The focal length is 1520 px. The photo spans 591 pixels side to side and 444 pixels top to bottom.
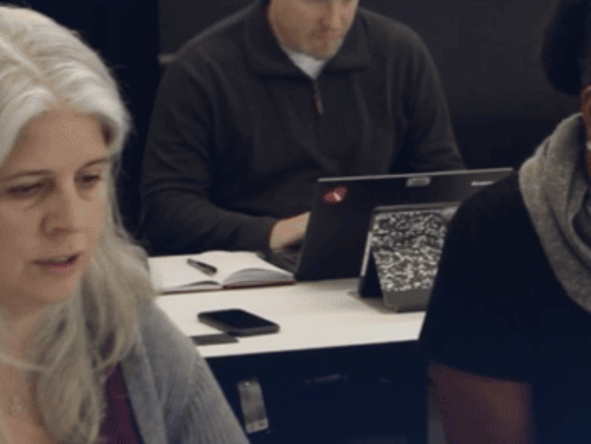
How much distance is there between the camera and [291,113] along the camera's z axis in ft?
11.1

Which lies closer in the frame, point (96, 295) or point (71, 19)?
point (96, 295)

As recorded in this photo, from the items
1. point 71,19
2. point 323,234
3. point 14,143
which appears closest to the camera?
point 14,143

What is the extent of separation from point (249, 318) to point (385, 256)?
27 centimetres

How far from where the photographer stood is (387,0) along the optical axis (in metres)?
4.52

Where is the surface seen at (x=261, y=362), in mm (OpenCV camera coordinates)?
(-54, 223, 2447)

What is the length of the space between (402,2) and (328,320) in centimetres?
211

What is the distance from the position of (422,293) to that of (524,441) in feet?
2.85

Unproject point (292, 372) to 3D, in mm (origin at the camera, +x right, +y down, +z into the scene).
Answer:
(-3, 241, 2467)

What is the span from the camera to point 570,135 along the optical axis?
6.14ft

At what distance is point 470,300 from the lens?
1828mm

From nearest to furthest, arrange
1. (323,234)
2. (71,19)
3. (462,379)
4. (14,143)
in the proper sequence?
1. (14,143)
2. (462,379)
3. (323,234)
4. (71,19)

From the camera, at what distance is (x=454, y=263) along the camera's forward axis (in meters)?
1.85

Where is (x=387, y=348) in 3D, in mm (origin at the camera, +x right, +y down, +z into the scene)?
(151, 208, 2503)

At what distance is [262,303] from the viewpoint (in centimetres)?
276

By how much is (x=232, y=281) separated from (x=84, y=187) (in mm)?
1482

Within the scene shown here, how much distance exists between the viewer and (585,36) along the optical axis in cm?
184

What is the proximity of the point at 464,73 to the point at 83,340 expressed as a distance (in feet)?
10.7

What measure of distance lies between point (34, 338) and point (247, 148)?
6.24 feet

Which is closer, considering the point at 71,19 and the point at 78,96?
the point at 78,96

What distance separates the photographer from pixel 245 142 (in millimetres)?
3366

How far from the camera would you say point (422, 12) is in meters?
4.57
